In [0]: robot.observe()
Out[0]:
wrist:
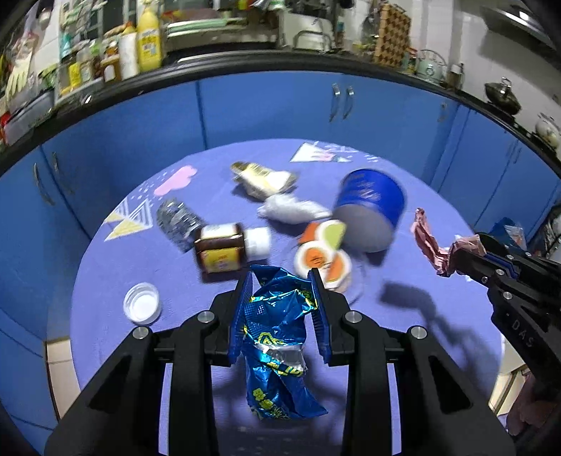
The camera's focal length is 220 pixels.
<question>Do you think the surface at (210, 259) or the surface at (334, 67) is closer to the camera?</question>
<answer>The surface at (210, 259) is nearer.</answer>
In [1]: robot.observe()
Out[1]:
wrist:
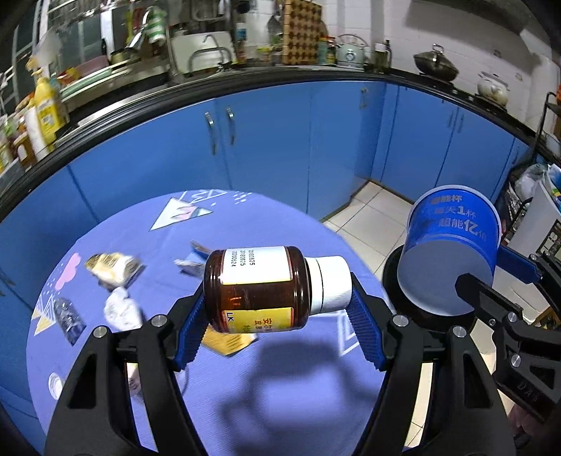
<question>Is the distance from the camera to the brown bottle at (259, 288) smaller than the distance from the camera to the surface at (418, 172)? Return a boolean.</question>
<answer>True</answer>
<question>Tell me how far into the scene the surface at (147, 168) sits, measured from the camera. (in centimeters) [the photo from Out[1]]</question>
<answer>Depth: 41.7 centimetres.</answer>
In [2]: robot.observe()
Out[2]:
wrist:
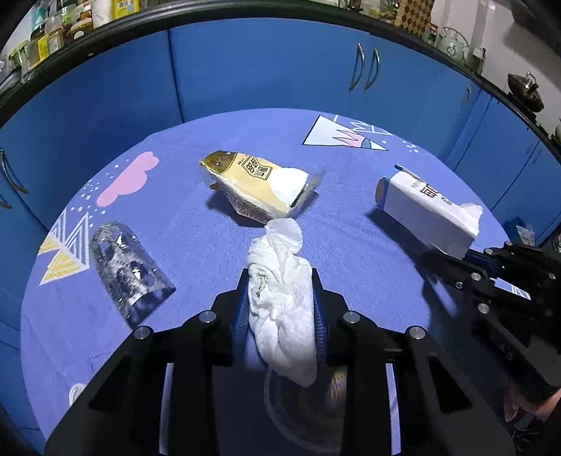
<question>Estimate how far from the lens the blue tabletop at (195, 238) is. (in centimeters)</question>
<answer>Around 15.5 centimetres.</answer>
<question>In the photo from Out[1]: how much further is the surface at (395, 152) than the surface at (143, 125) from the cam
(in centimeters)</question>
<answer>About 86.1 centimetres.</answer>
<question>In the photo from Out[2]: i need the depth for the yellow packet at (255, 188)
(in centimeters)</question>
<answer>It's roughly 15.3 centimetres from the lens.</answer>
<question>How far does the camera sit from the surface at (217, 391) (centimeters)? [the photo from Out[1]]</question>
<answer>Estimated at 16.5 centimetres.</answer>
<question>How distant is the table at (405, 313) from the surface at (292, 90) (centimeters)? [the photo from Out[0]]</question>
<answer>roughly 49.7 centimetres</answer>
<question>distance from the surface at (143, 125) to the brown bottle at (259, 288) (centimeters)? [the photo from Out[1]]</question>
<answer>Approximately 45.7 centimetres.</answer>
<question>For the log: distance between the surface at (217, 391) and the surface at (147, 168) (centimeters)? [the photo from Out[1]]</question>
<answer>About 45.6 centimetres, straight-line.</answer>
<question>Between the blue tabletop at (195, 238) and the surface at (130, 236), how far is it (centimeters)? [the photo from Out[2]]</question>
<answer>~5.4 centimetres</answer>
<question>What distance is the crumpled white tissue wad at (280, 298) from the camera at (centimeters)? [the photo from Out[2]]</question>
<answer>9.8 centimetres, roughly.</answer>
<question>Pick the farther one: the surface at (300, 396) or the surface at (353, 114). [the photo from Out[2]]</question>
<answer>It would be the surface at (353, 114).</answer>
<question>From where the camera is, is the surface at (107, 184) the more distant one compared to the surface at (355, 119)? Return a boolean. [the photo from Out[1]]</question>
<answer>False</answer>
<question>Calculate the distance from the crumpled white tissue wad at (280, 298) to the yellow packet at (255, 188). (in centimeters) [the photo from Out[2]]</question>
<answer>Close to 8.4 centimetres.</answer>
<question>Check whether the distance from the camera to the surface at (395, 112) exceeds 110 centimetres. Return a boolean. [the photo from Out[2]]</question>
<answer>False</answer>
